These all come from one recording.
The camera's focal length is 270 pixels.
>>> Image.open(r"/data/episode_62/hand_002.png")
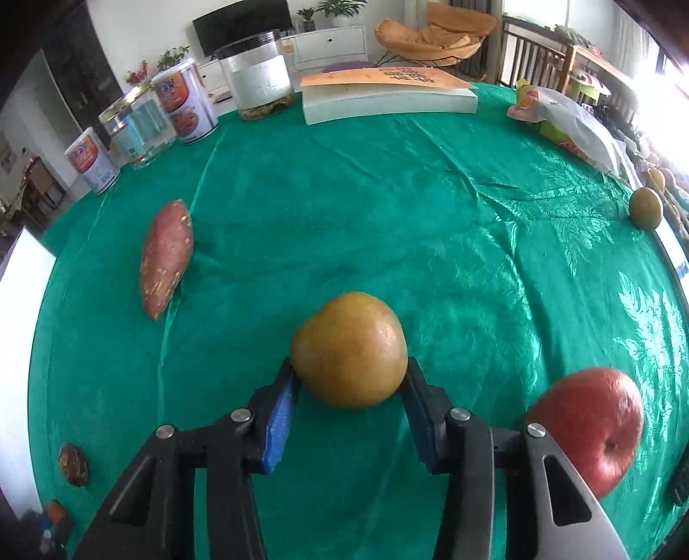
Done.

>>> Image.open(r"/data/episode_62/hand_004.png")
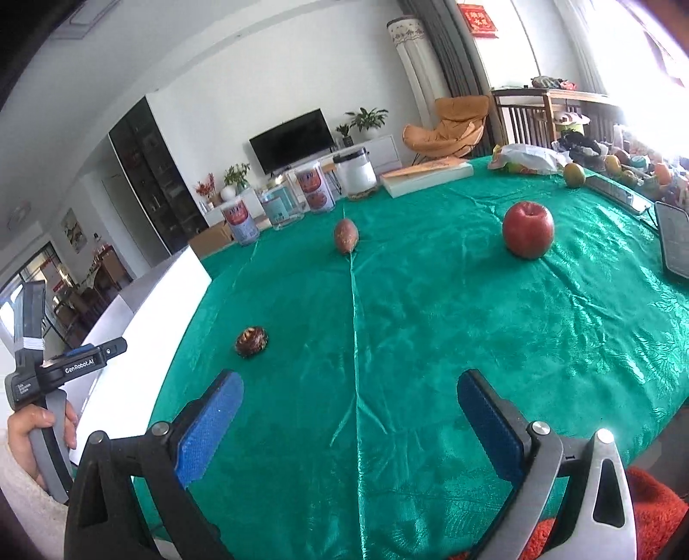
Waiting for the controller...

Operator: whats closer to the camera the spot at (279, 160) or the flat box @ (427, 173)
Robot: the flat box @ (427, 173)
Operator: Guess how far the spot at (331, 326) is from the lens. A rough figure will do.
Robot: about 30cm
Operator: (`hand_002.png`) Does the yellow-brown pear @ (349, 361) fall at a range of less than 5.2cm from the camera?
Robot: no
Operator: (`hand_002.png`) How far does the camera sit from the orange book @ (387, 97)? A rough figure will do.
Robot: about 23cm
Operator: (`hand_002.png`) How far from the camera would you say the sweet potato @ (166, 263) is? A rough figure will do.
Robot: about 15cm
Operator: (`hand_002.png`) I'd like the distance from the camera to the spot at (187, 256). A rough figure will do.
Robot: about 16cm
